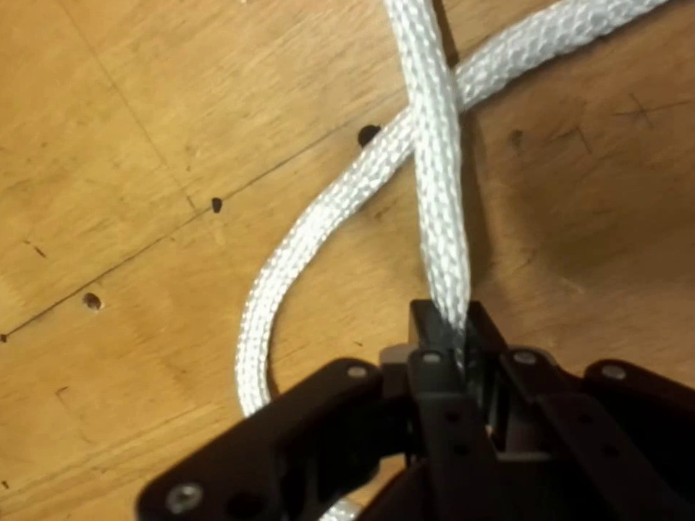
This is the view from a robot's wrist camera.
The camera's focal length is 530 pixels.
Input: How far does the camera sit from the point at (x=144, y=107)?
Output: Roughly 21.6 centimeters.
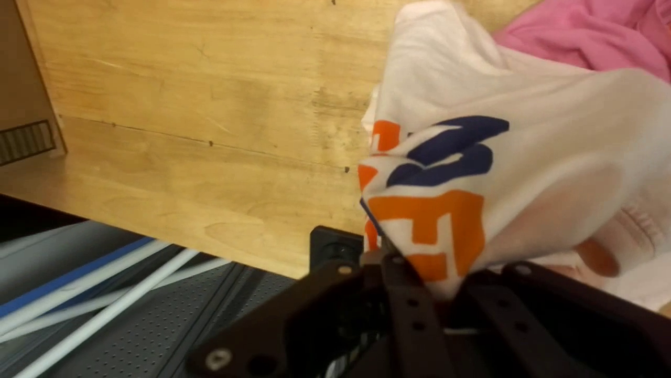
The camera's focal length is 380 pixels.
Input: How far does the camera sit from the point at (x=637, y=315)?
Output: Roughly 9.9 centimeters.
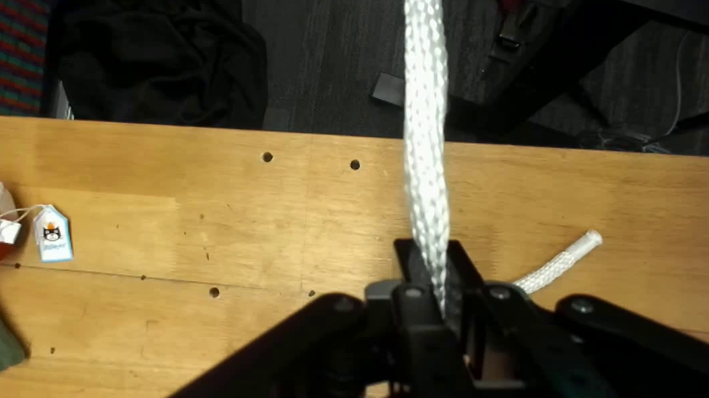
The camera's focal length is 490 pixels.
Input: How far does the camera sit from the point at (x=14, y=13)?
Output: Roughly 119.0 centimeters.
